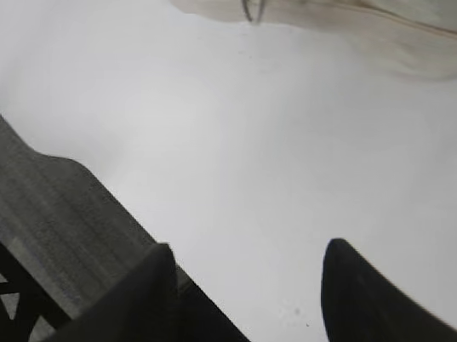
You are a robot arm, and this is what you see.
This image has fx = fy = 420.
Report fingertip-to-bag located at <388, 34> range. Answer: 6.9 inches
